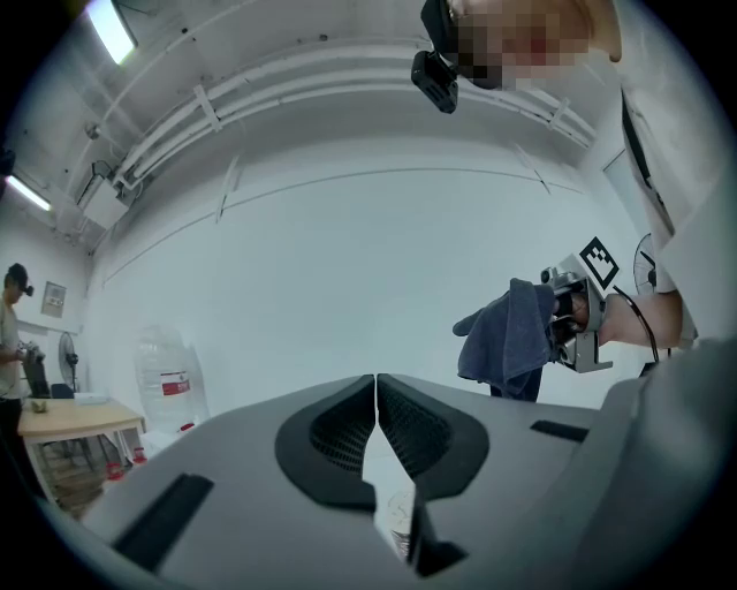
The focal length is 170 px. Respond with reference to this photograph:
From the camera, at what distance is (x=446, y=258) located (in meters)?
0.76

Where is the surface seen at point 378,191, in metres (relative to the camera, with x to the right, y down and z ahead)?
(0.043, -0.550, 0.873)

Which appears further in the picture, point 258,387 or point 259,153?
point 259,153

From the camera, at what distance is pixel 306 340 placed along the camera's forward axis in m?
0.68

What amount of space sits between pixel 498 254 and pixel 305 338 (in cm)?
100.5

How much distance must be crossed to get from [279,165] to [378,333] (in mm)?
1288

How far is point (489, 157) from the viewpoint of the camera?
1018 millimetres

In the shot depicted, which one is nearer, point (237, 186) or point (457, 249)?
point (457, 249)

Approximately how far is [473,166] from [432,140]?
1.314ft

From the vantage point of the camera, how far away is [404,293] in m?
0.72

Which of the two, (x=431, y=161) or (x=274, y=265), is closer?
(x=274, y=265)

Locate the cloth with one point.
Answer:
(507, 340)

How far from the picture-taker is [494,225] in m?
0.82

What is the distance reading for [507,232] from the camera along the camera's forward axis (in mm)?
807

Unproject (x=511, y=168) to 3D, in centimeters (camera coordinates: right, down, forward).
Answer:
(114.4, -100.1, 99.2)

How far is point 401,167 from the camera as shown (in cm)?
92.8

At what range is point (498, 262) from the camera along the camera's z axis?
75.4cm

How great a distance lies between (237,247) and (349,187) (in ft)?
2.31
